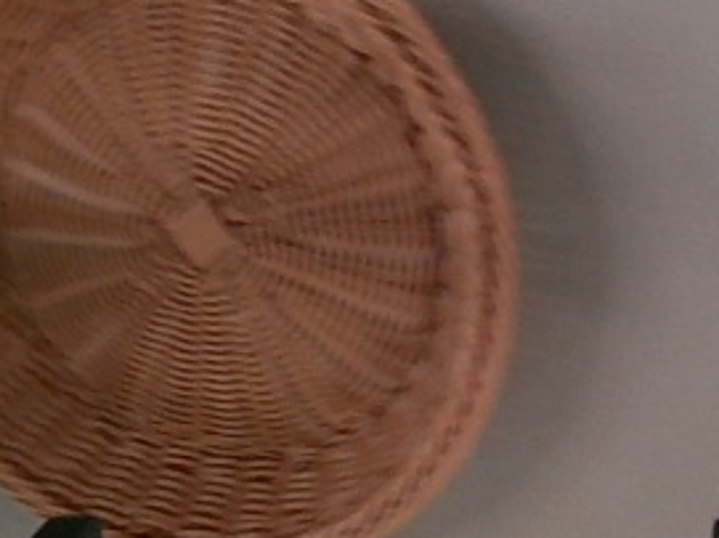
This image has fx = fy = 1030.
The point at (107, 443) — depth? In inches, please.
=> Approx. 20.0in
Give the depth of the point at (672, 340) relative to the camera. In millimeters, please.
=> Approx. 425mm
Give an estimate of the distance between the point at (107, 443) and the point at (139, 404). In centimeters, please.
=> Approx. 2.3cm
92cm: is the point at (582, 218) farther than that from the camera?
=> Nope
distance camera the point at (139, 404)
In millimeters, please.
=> Approx. 507mm
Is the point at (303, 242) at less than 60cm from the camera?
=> Yep
